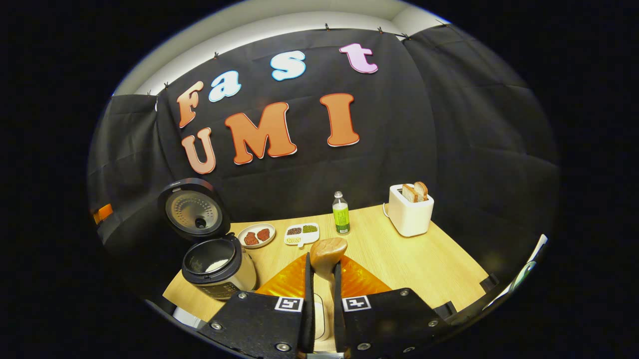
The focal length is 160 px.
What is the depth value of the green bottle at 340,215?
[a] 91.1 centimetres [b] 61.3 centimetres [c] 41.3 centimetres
[b] 61.3 centimetres
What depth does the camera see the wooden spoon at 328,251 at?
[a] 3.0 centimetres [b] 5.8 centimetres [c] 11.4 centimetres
[c] 11.4 centimetres
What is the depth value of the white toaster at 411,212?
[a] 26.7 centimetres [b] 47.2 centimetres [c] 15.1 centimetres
[b] 47.2 centimetres
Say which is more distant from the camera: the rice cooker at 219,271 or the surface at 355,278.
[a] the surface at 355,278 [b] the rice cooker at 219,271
[b] the rice cooker at 219,271
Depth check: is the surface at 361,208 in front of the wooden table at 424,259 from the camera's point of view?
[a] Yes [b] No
[b] No
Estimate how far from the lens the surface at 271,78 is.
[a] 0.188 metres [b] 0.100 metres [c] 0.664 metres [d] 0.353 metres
[c] 0.664 metres
